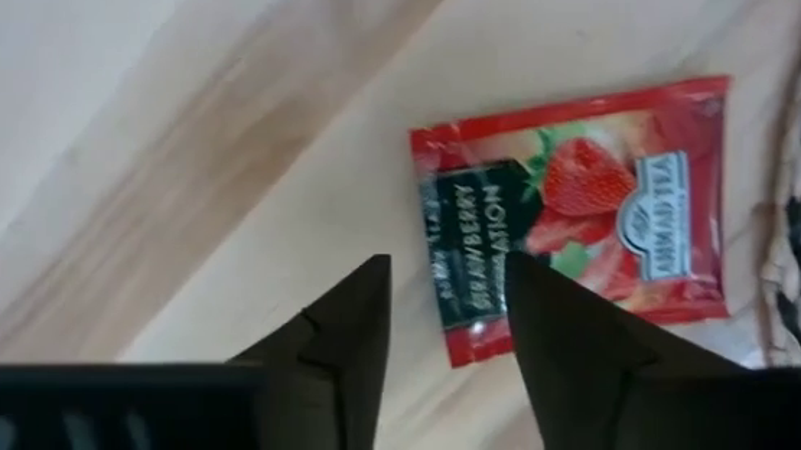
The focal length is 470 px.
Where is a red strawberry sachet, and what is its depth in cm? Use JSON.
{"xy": [576, 182], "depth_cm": 11.1}
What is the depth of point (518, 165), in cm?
10.9
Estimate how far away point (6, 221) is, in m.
0.12
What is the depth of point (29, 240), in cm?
11.8
